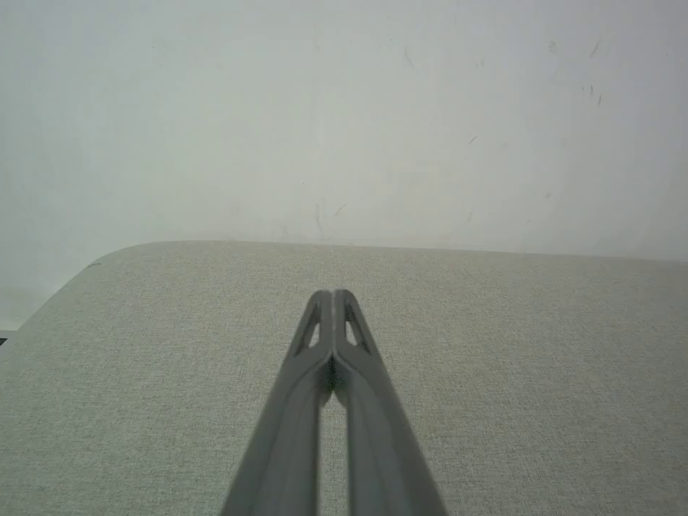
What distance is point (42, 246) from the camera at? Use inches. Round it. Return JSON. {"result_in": 25}
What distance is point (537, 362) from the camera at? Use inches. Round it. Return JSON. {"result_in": 11}
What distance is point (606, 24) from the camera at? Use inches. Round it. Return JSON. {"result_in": 18}
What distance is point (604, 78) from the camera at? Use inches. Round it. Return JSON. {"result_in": 19}
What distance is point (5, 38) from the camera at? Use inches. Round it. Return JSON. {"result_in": 18}
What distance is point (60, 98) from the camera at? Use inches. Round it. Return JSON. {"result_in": 20}
